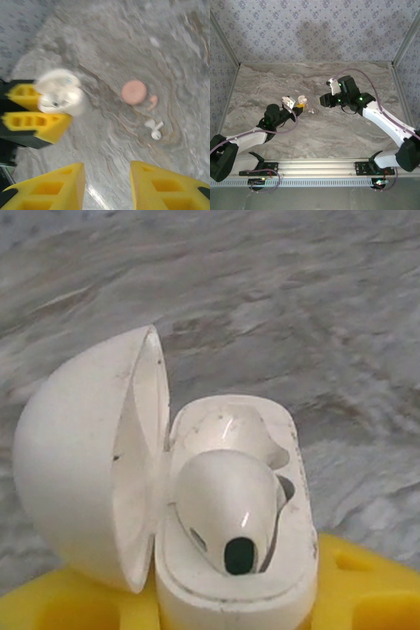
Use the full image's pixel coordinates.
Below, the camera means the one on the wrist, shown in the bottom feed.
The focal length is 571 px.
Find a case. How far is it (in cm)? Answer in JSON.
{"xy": [92, 459], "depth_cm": 6.2}
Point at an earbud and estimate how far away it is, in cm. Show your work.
Position in the image: (222, 510)
Edge pixels: (174, 499), (276, 522)
Size in pixels = √((276 − 174)² + (522 − 499)²) = 105 px
Real size ≈ 1.3 cm
Distance from the camera = focal length × real size / size in pixels = 571 × 1.3 / 105 = 7.1 cm
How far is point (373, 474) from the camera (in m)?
0.331
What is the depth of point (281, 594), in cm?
6.3
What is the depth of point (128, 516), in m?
0.064
